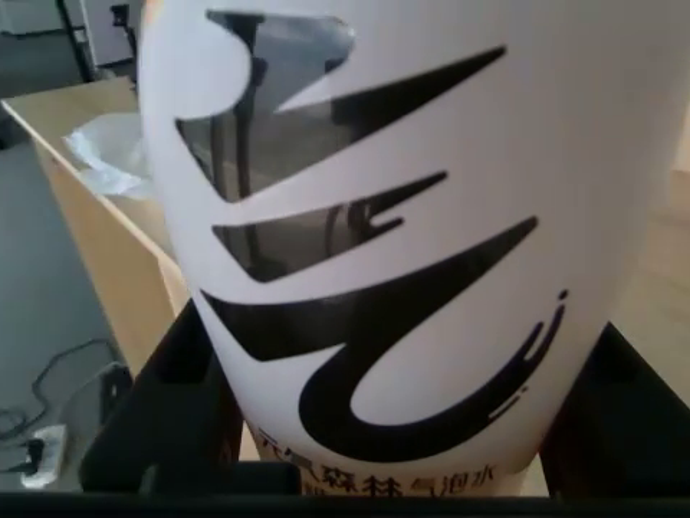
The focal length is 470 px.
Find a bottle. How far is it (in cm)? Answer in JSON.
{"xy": [420, 229], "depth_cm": 5.2}
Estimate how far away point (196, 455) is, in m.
0.067
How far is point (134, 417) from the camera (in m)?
0.072
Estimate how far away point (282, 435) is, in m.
0.076
